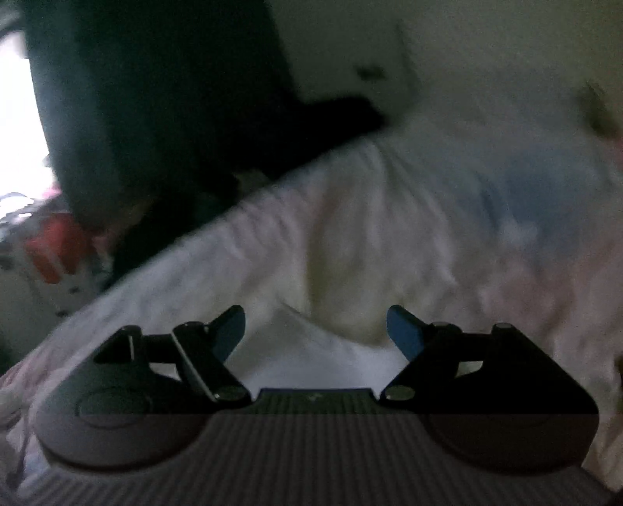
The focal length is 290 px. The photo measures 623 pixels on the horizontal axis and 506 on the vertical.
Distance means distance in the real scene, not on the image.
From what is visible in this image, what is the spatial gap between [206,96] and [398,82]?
1.012 m

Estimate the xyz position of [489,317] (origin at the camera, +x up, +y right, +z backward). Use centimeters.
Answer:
(-7.7, 17.9, -25.9)

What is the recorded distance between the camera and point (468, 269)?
32.3 centimetres

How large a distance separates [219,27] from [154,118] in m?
0.667

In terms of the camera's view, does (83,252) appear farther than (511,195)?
Yes

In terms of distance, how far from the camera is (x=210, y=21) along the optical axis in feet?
3.993

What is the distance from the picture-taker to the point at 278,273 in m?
0.436

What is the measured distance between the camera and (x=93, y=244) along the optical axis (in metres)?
1.037

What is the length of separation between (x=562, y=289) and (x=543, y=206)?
185 mm

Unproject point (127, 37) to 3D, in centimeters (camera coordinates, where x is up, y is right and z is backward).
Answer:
(110.7, -101.5, -99.1)

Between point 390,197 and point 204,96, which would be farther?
point 204,96

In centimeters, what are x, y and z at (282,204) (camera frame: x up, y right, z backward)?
(9.0, -8.0, -63.8)

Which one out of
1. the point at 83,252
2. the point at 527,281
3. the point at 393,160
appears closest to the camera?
the point at 527,281

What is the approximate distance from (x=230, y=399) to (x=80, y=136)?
1.639 metres

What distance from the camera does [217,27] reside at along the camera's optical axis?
1255mm

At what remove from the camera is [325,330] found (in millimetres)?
317

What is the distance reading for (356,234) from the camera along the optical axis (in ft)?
1.503

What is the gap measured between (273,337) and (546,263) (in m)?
0.353

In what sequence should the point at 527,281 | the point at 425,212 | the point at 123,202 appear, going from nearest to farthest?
the point at 527,281 → the point at 425,212 → the point at 123,202

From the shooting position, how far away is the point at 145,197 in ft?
4.325

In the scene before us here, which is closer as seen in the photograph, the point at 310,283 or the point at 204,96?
the point at 310,283

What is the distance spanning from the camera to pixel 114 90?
1.063m

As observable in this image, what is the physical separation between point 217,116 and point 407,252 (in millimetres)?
1443
